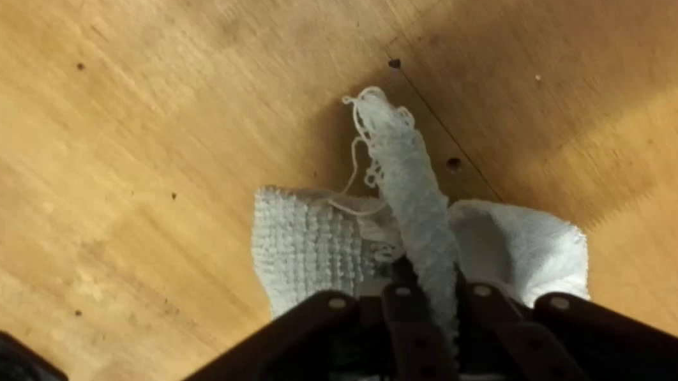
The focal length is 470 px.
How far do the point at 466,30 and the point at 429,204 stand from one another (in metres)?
0.142

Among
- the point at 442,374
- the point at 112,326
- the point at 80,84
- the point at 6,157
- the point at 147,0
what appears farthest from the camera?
the point at 112,326

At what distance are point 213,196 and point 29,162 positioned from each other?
0.401 ft

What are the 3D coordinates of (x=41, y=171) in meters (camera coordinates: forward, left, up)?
(0.306, 0.196, 0.012)

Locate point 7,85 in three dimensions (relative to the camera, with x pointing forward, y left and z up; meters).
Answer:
(0.281, 0.199, 0.063)

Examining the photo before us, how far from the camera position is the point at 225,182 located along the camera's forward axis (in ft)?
0.989

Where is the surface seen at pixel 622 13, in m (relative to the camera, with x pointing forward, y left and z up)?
(0.238, -0.141, 0.088)

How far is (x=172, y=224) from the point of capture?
12.57 inches

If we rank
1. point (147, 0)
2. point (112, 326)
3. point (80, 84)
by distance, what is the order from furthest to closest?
point (112, 326) > point (80, 84) > point (147, 0)

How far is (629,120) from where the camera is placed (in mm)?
262

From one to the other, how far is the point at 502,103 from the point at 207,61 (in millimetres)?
168

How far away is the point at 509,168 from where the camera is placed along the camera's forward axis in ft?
0.923

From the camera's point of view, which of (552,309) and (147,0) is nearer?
(552,309)

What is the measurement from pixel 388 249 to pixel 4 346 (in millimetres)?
383

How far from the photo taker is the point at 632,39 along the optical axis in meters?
0.244

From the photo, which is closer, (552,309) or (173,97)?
(552,309)

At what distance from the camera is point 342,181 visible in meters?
0.294

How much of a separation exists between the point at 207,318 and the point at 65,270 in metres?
0.110

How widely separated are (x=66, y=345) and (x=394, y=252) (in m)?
0.351

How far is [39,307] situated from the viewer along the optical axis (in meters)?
0.362

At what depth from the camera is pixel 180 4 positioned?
254 mm

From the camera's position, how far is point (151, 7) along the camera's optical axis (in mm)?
256

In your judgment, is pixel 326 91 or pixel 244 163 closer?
pixel 326 91
